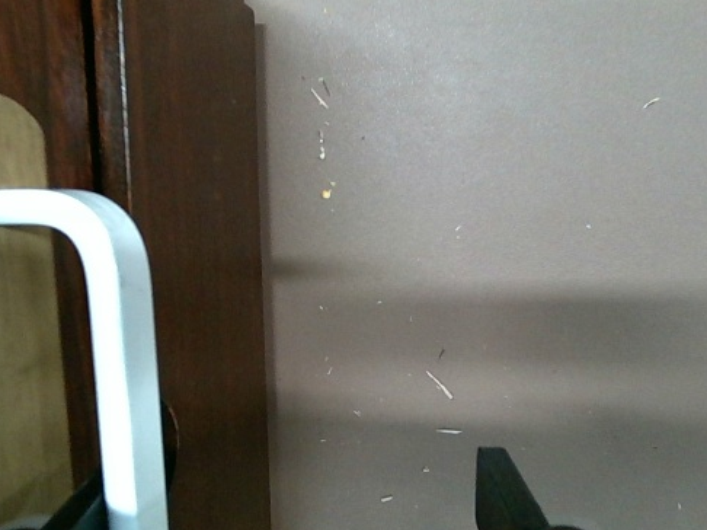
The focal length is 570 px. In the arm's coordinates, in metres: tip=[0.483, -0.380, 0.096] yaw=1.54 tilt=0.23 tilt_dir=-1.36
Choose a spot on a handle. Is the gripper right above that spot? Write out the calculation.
Handle: pixel (115, 377)
Spot straight below the gripper: (373, 351)
Error right in the picture ≈ -0.024 m
Error up in the picture ≈ 0.044 m (measured parallel to the ground, though from here the point appears below the landing spot)
Picture right, in the arm's axes = (cos(yaw), sin(yaw)) = (cos(1.54), sin(1.54)) = (0.031, 1.000)
Picture up, in the arm's axes = (-sin(yaw), cos(yaw)) = (-1.000, 0.031)
Move = error right × picture right + error up × picture up = -0.024 × (0.031, 1.000) + 0.044 × (-1.000, 0.031) = (-0.045, -0.023) m
New position = tip + move = (0.483, -0.380) + (-0.045, -0.023) = (0.438, -0.403) m
Distance to move = √((-0.045)² + (-0.023)²) = 0.051 m
Lined up (within 0.02 m)? 0.051 ≥ 0.02, so no
